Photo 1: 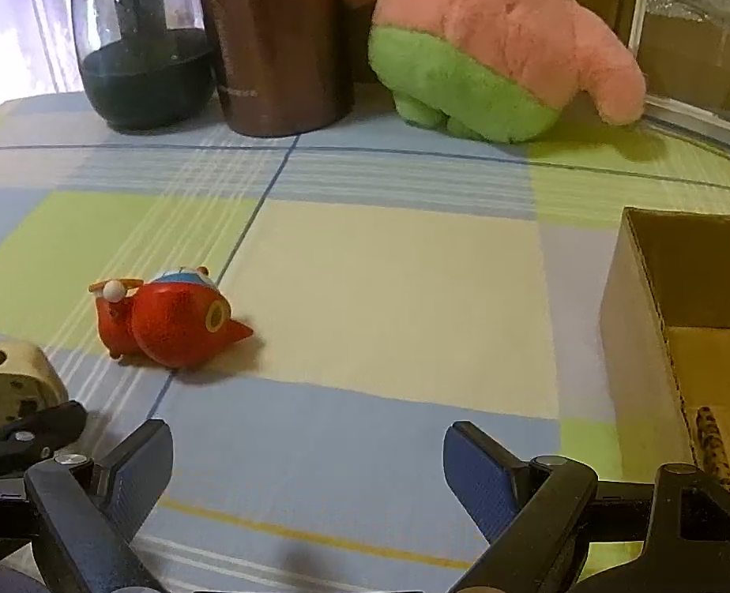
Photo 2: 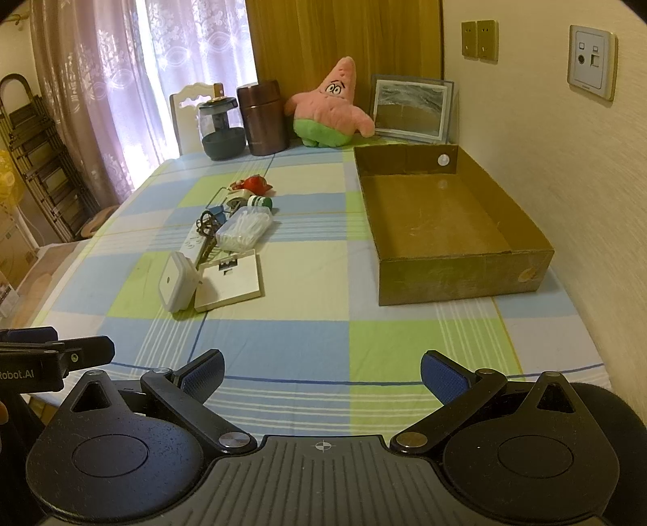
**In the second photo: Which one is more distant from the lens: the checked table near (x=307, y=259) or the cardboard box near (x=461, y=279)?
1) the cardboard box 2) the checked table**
2)

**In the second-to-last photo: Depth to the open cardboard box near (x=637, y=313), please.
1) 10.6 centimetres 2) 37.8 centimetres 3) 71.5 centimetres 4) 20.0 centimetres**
4)

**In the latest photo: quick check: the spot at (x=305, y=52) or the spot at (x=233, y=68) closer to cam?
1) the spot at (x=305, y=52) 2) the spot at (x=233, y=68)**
1)

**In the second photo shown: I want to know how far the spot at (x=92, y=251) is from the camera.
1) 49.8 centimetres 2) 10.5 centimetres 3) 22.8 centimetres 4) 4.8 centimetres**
1)

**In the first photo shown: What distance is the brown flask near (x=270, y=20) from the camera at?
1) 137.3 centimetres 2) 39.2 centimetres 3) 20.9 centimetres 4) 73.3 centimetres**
2)

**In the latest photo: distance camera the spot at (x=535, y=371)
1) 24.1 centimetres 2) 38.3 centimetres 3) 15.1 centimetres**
1)

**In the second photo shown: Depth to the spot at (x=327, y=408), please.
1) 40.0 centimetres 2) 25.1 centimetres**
2)

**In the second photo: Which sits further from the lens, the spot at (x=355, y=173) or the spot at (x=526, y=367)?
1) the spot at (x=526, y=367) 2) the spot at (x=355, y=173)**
2)

